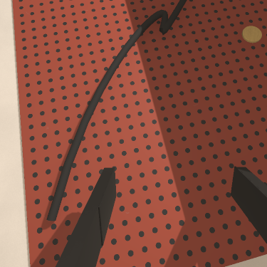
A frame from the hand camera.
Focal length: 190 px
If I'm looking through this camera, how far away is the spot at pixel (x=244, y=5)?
The depth is 7.4 inches.

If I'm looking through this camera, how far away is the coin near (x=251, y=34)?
The depth is 6.9 inches.

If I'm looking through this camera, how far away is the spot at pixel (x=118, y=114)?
The depth is 6.5 inches.

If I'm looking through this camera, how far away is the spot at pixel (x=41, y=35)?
The depth is 7.7 inches.

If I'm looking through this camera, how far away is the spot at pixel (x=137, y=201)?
The depth is 5.7 inches.

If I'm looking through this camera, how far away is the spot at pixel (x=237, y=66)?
The depth is 6.7 inches.

